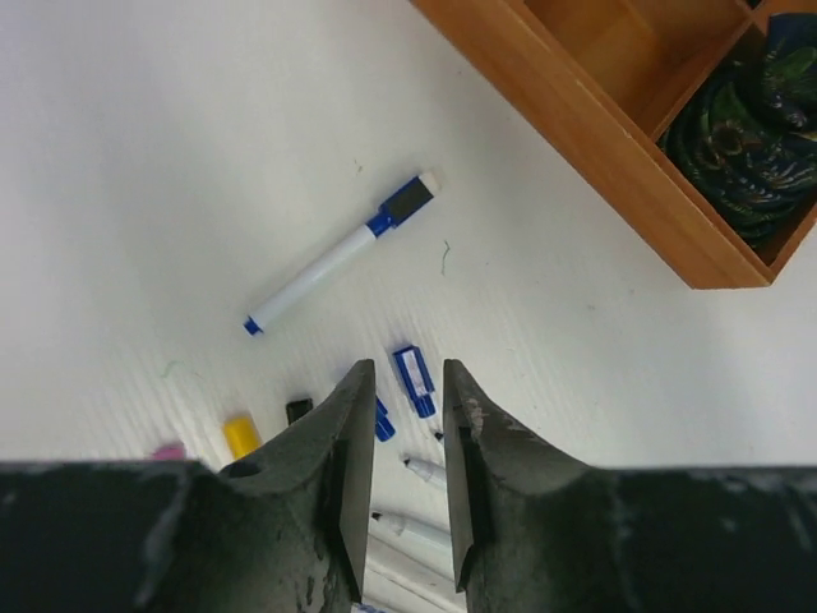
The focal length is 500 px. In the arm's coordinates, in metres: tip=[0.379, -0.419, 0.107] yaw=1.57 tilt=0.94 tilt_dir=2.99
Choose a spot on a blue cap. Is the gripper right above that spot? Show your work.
Blue cap: at (412, 369)
Going straight down, the gripper lands at: (371, 355)
Gap right in the picture: about 0.019 m
Gap up in the picture: about -0.007 m
Picture right, in the arm's axes = (cos(yaw), sin(yaw)) = (cos(1.57), sin(1.57)) = (0.001, 1.000)
Picture up, in the arm's axes = (-sin(yaw), cos(yaw)) = (-1.000, 0.001)
Move = gap right * picture right + gap up * picture up = 0.019 * (0.001, 1.000) + (-0.007) * (-1.000, 0.001) = (0.007, 0.019) m
New position = tip + move = (0.379, -0.419) + (0.007, 0.019) = (0.386, -0.400) m
Distance to move = sqrt(0.007^2 + 0.019^2) = 0.02025 m
Lined up (within 0.02 m)? 0.02025 >= 0.02, so no
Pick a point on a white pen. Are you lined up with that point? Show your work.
White pen: at (432, 473)
Going straight down, the gripper lands at: (371, 355)
Gap right in the picture: about 0.028 m
Gap up in the picture: about -0.056 m
Picture right, in the arm's axes = (cos(yaw), sin(yaw)) = (cos(1.57), sin(1.57)) = (0.001, 1.000)
Picture up, in the arm's axes = (-sin(yaw), cos(yaw)) = (-1.000, 0.001)
Move = gap right * picture right + gap up * picture up = 0.028 * (0.001, 1.000) + (-0.056) * (-1.000, 0.001) = (0.056, 0.028) m
New position = tip + move = (0.379, -0.419) + (0.056, 0.028) = (0.435, -0.391) m
Distance to move = sqrt(0.056^2 + 0.028^2) = 0.063 m
Lined up (within 0.02 m)? 0.063 >= 0.02, so no
